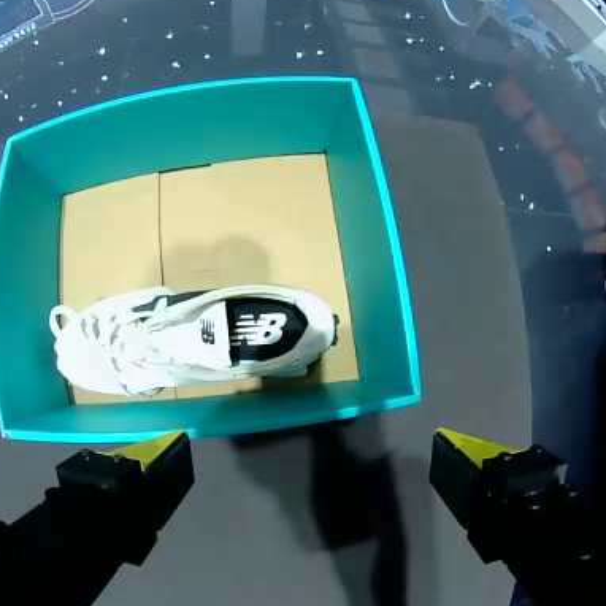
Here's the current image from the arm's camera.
How far should the jaws open to grab the shoe at (148, 340)? A rough figure will do. Don't use digits. Seven centimetres
